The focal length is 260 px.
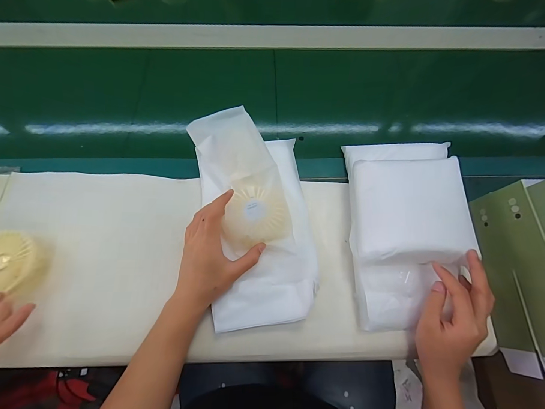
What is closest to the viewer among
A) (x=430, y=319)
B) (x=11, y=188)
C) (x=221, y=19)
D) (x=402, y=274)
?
(x=430, y=319)

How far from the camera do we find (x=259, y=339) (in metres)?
0.36

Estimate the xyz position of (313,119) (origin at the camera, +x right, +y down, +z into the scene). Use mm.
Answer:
(201, -419, 1294)

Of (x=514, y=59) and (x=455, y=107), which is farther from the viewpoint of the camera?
(x=455, y=107)

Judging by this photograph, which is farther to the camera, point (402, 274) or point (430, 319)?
point (402, 274)

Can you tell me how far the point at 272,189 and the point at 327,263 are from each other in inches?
5.37

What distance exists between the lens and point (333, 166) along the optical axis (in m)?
0.46

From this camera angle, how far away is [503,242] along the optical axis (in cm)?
34.9

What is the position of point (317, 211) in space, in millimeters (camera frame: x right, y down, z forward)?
(73, 11, 430)

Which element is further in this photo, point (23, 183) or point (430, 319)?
point (23, 183)

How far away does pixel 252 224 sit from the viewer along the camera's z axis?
0.35 meters

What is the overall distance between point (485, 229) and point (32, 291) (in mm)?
631

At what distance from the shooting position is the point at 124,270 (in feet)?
1.52

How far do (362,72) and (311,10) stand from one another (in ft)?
1.29

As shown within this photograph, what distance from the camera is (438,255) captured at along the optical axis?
1.117 feet

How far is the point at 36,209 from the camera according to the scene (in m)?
0.41

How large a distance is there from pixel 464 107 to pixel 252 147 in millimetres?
839

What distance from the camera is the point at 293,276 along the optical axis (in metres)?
0.34

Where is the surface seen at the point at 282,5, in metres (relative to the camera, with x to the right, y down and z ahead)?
(0.045, -0.920, 1.220)

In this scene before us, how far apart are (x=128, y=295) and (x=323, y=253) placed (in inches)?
13.72

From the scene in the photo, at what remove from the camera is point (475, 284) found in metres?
0.31

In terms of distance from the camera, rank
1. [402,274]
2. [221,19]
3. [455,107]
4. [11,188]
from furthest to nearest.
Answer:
[221,19] → [455,107] → [11,188] → [402,274]

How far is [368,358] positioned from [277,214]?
22.8 cm
